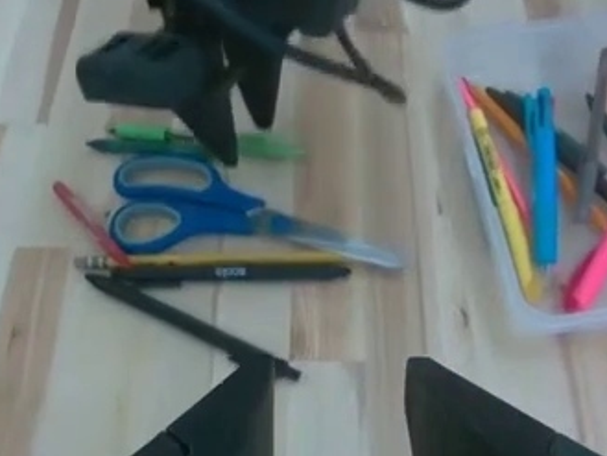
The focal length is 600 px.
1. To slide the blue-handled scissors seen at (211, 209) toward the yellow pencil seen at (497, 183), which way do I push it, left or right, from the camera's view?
Right
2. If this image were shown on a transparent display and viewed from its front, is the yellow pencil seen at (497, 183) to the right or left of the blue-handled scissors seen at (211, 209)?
Right
